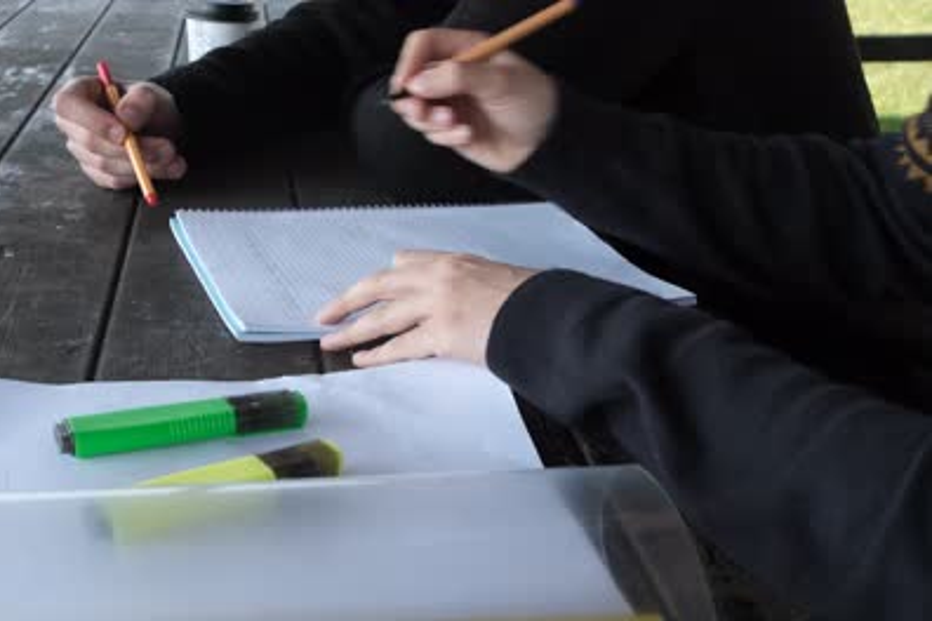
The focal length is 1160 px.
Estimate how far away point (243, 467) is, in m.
0.510
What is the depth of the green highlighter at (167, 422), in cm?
55.9
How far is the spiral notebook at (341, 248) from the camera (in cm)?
85.4
